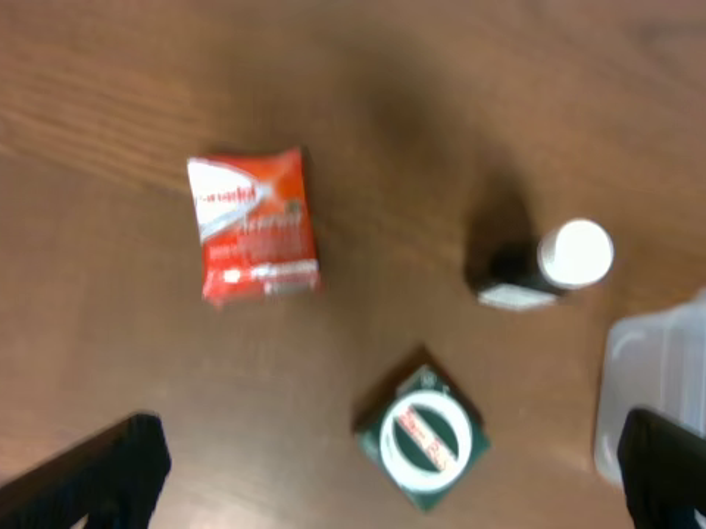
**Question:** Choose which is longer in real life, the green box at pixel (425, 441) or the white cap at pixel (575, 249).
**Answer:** the green box

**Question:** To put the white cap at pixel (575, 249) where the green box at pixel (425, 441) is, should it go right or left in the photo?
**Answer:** left

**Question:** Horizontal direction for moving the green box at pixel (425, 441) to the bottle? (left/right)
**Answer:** right

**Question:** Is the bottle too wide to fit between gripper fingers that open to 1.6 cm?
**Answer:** yep

